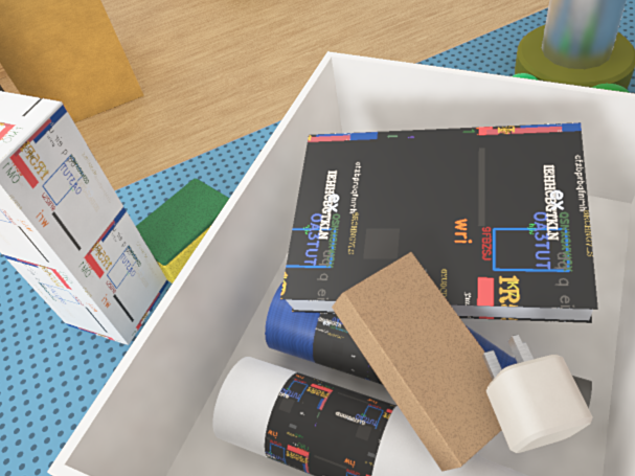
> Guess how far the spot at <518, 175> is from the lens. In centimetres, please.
~40.7 cm
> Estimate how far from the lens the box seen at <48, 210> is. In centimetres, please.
~39.7 cm
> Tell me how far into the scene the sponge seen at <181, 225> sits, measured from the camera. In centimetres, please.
~54.2 cm
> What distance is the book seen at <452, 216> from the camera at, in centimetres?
~40.7 cm
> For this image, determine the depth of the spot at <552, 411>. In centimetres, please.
~30.3 cm
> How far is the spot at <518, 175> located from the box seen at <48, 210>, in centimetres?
~32.4 cm
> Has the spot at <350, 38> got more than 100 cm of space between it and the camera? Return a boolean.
True
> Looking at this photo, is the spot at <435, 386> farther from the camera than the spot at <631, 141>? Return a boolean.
False
